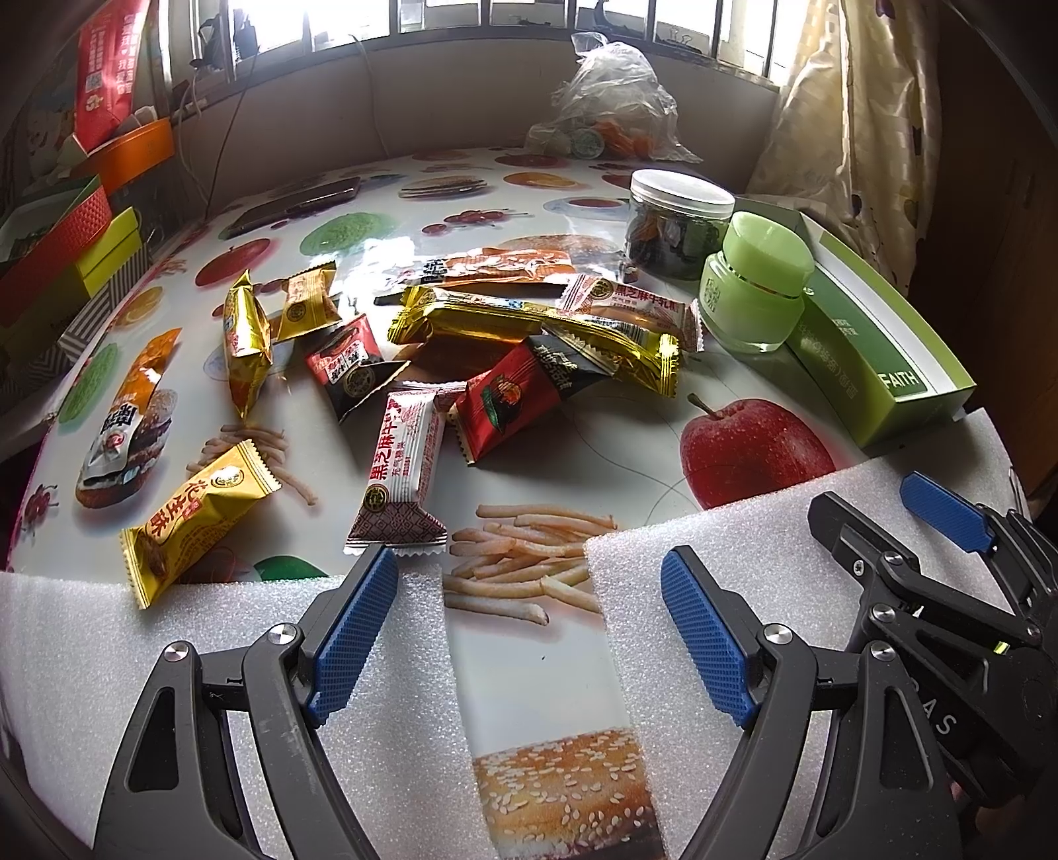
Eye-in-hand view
(1) What's the actual width across the red-and-black packet at column 545, row 368? Give it in cm.
Solution: 2.6
(2) How far into the scene is the red-and-black packet at column 545, row 368, counting from the camera? Give it in cm.
Solution: 14.5
(3) What's the distance from my viewpoint to the green jar at column 754, row 282? Give it in cm.
Solution: 16.2
(4) distance camera the yellow packet at column 215, row 500
Give it in cm.
Solution: 11.8
